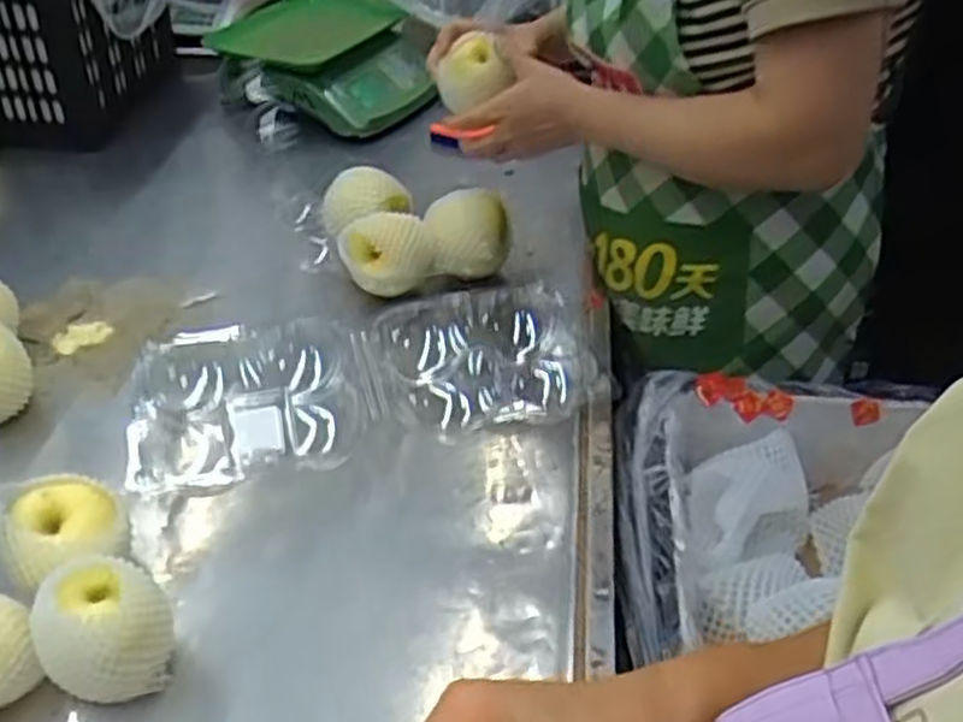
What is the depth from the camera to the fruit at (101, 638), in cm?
60.5
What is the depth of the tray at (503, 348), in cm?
85.1
